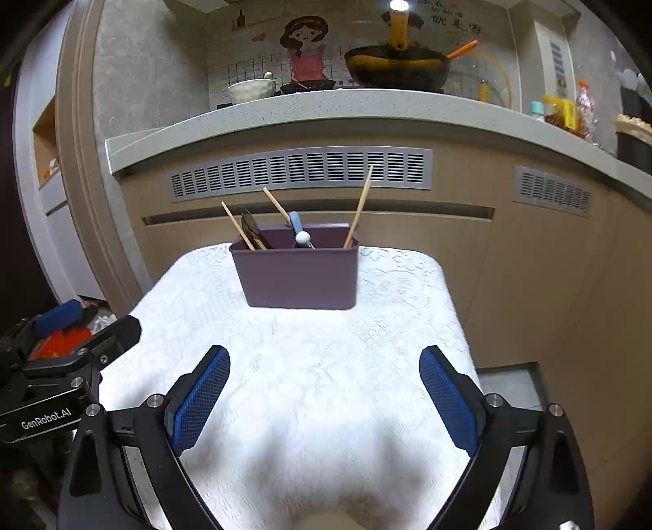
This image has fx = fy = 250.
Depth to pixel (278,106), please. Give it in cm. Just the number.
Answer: 36.8
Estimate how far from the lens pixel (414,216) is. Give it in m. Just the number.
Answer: 0.472
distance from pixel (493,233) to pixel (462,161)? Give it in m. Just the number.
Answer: 0.176
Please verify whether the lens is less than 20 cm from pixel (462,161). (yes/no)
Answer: no
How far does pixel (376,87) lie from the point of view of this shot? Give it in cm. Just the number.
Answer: 50.9
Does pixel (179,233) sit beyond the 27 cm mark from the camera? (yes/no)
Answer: yes
